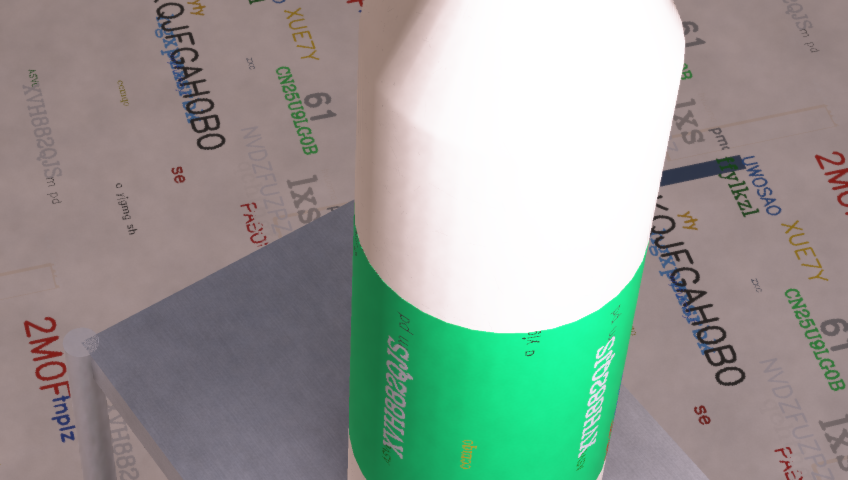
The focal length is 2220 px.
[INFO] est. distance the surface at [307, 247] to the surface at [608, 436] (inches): 6.7
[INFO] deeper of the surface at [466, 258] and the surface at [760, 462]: surface at [760, 462]
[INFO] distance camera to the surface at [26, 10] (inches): 65.3
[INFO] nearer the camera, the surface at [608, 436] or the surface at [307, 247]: surface at [608, 436]
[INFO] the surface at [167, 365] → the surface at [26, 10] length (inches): 35.5
